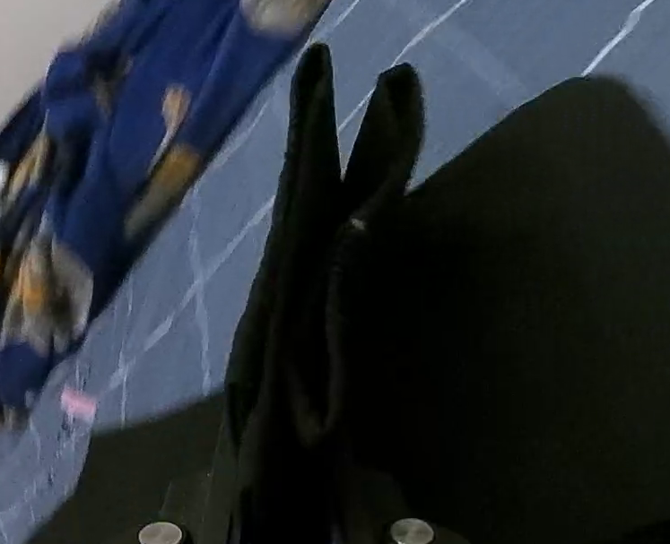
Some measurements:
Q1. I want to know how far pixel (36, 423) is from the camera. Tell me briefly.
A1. 59.7 centimeters or so.

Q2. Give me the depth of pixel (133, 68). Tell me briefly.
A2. It's roughly 46.0 centimeters from the lens.

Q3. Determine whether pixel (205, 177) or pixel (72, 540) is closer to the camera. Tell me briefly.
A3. It looks like pixel (72, 540) is nearer.

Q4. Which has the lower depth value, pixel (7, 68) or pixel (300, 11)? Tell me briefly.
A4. It's pixel (300, 11).

